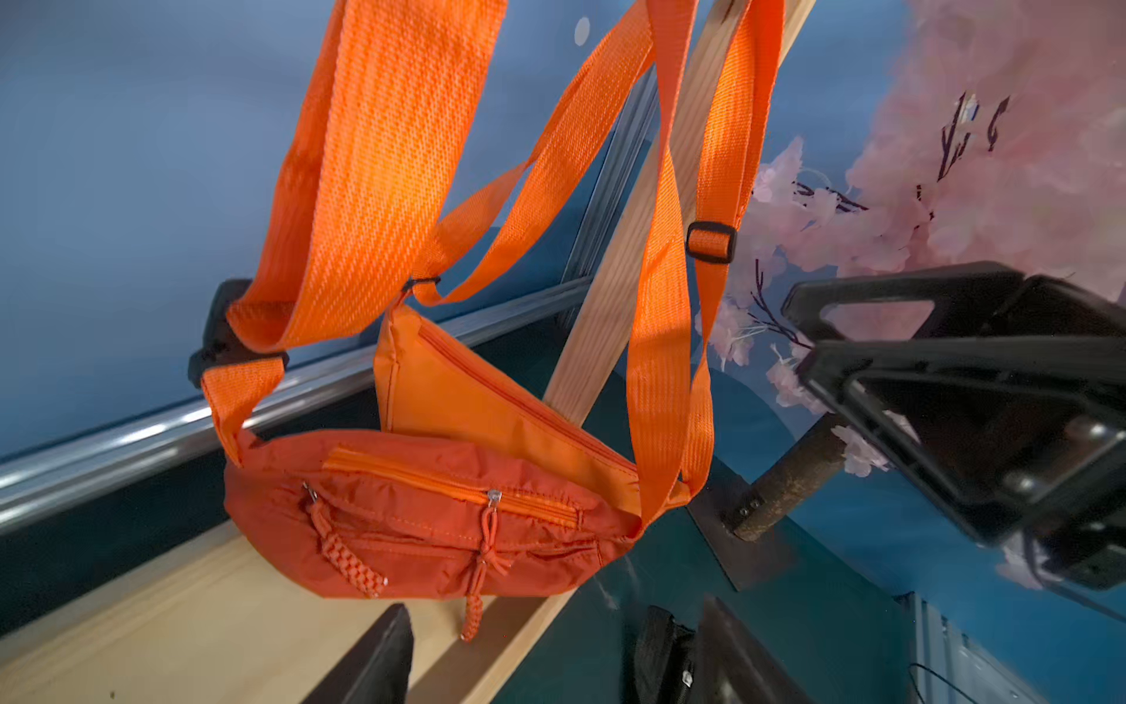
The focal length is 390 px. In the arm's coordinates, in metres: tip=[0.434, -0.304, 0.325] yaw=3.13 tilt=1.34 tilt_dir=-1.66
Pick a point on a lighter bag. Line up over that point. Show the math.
Lighter bag: at (487, 402)
Going straight down, the gripper lands: below the image
Offset right in the image: about -0.013 m
Offset up in the image: about 0.221 m
Image right, in the arm's axes = (cos(yaw), sin(yaw)) = (cos(3.13), sin(3.13)) = (-1.000, 0.012)
Image up, in the arm's axes = (-sin(yaw), cos(yaw)) = (-0.012, -1.000)
Move = offset right * image right + offset up * image up = -0.013 * (-1.000, 0.012) + 0.221 * (-0.012, -1.000) = (0.010, -0.221) m
New position = tip + move = (0.434, -0.304) + (0.010, -0.221) = (0.444, -0.525) m
Distance to move = sqrt(0.010^2 + (-0.221)^2) = 0.221 m
Lined up to begin with (within 0.02 m)? 0.221 >= 0.02, so no
